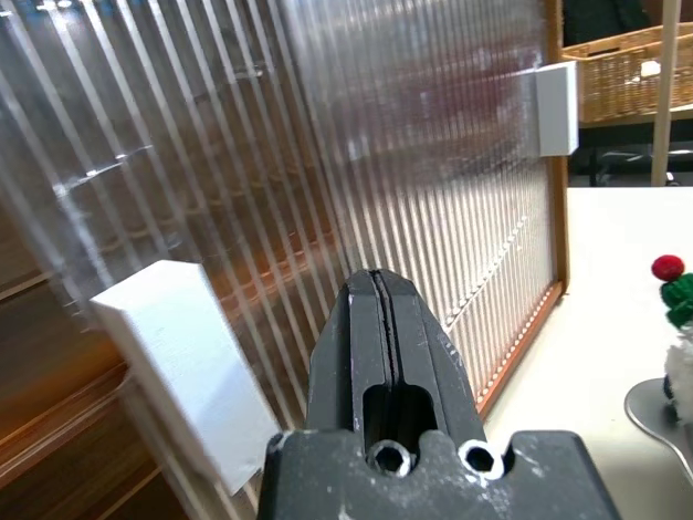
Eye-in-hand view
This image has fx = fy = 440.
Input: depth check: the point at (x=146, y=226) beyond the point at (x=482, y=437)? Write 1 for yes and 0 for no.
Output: 1
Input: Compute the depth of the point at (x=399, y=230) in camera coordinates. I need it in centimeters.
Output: roughly 18.5 cm
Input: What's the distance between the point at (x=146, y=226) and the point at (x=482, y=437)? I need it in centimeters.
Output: roughly 8.7 cm
